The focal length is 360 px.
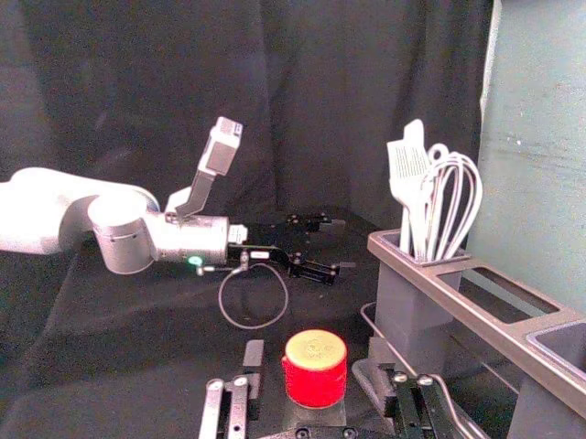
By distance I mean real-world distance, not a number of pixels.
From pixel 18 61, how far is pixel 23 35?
1.90 inches

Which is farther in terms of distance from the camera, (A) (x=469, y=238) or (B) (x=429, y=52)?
(A) (x=469, y=238)

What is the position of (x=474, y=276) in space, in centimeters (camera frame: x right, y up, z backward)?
(47.5, -14.7, -93.4)

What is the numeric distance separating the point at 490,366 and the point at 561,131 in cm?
53.6

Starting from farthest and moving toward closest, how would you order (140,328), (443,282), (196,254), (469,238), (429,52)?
(469,238)
(429,52)
(140,328)
(196,254)
(443,282)

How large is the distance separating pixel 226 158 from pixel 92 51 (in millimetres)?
542

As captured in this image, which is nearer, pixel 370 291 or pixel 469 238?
pixel 370 291

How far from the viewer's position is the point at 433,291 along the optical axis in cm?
24.7

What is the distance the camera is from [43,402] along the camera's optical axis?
1.149ft

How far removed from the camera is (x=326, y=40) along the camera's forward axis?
77.0 cm

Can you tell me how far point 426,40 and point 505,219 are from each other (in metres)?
0.446

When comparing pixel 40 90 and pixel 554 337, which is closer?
pixel 554 337

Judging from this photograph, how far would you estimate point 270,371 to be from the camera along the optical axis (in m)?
0.384

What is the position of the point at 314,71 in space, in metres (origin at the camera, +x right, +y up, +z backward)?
(0.048, 0.326, -0.789)

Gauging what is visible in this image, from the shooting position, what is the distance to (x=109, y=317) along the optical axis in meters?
0.481

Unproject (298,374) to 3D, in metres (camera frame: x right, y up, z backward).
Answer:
(0.002, -0.066, -0.154)

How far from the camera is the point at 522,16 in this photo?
73.3 cm

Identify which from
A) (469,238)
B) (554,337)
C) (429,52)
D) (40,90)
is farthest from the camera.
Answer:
(469,238)

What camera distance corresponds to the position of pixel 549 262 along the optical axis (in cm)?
75.0

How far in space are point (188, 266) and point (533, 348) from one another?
0.527 metres

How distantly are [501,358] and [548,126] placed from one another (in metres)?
0.535

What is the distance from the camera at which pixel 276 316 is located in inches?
18.69

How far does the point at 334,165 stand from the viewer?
882mm
